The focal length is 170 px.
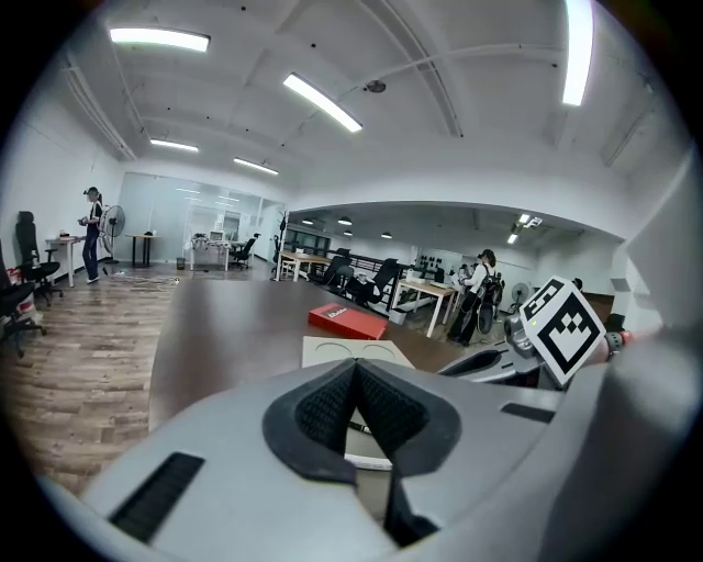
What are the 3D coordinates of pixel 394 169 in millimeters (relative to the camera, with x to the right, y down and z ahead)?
(764, -1964, 2546)

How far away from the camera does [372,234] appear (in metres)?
4.800

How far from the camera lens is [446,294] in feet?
7.365

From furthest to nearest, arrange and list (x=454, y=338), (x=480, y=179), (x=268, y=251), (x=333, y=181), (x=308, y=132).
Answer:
1. (x=268, y=251)
2. (x=333, y=181)
3. (x=308, y=132)
4. (x=454, y=338)
5. (x=480, y=179)

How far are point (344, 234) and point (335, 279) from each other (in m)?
2.661

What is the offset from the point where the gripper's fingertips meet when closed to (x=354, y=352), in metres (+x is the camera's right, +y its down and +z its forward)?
(-0.002, 0.106, 0.236)

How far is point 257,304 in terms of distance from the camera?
0.586 m

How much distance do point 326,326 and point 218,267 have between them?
4481 millimetres

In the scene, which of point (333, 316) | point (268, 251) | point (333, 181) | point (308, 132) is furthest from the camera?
point (268, 251)

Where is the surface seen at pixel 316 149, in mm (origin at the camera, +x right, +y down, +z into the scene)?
(-819, -3106, 3273)

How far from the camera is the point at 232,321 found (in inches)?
16.77

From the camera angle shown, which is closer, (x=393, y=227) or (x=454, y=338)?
(x=454, y=338)

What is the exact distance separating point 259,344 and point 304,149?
178.58 inches

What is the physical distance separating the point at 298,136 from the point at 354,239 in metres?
3.101

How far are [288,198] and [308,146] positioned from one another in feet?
6.192

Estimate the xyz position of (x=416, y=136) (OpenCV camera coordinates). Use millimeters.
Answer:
(1119, -2475, 2192)

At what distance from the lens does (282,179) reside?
4256mm

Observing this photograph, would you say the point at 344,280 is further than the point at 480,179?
Yes

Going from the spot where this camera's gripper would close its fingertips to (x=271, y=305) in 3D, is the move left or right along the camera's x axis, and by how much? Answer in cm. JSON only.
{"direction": "left", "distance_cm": 32.1}

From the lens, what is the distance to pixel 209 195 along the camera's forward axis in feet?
10.675

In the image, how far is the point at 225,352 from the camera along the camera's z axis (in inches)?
11.59

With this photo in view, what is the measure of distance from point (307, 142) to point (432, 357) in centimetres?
439.0

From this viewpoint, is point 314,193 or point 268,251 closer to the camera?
point 314,193

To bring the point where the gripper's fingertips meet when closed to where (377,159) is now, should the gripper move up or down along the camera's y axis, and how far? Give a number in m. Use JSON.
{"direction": "up", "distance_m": 2.386}

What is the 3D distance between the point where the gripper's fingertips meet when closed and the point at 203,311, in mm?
570

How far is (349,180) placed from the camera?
127.16 inches

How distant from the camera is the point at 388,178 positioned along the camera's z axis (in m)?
2.647
